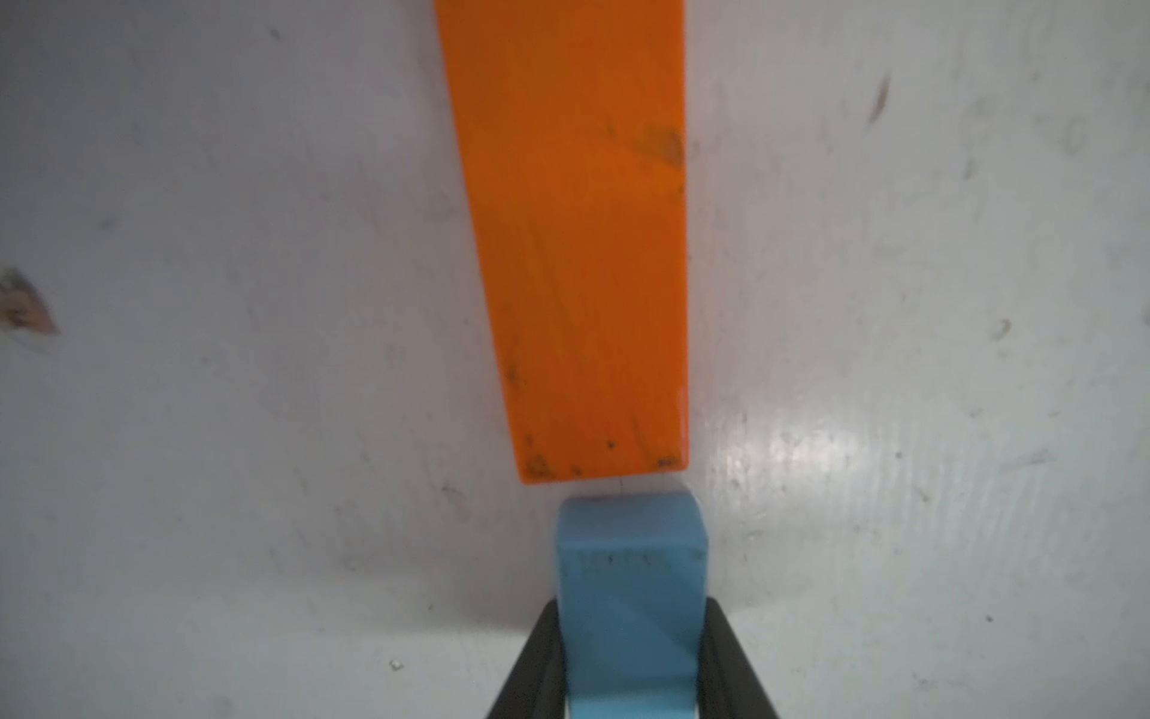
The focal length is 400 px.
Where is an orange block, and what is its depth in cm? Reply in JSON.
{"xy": [577, 358], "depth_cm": 5.9}
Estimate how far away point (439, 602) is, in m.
0.091
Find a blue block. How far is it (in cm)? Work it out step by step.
Position in the image: (629, 543)
Opposite edges: (559, 606), (704, 606)
Apparent size = 704 - 559 = 145 px
Physical size ≈ 2.5 cm
Depth = focal length × physical size / apparent size = 400 × 2.5 / 145 = 6.9 cm
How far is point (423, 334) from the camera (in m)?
0.070
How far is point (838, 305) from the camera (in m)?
0.070
